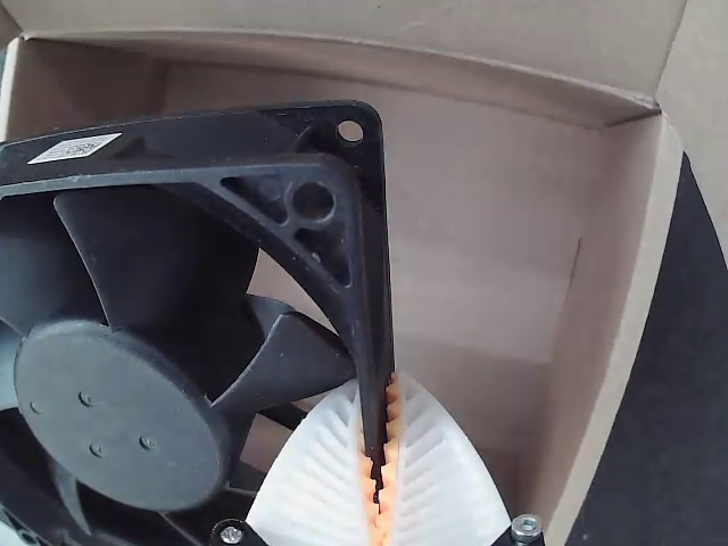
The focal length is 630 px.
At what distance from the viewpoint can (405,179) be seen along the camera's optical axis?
0.694 ft

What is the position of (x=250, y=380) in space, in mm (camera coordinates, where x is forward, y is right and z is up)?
(117, -23, -18)

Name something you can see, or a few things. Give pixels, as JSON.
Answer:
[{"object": "blades", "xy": [284, 353]}]

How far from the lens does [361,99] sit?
210 mm

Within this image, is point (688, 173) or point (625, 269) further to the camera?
point (688, 173)

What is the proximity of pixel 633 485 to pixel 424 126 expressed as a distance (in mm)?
157

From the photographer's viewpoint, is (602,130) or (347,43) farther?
(602,130)

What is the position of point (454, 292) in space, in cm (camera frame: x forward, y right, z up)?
(21.5, 2.8, -0.2)

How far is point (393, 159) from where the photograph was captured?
0.692ft

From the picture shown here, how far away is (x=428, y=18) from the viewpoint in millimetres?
109

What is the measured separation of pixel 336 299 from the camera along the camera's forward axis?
0.105 m

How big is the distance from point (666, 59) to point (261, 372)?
9.9cm

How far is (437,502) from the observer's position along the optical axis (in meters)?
0.106

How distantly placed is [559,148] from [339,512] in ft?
0.465

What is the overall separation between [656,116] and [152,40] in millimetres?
129

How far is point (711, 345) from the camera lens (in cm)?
19.8

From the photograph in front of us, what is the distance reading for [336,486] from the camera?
0.357ft

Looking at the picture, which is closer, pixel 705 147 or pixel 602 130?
pixel 705 147
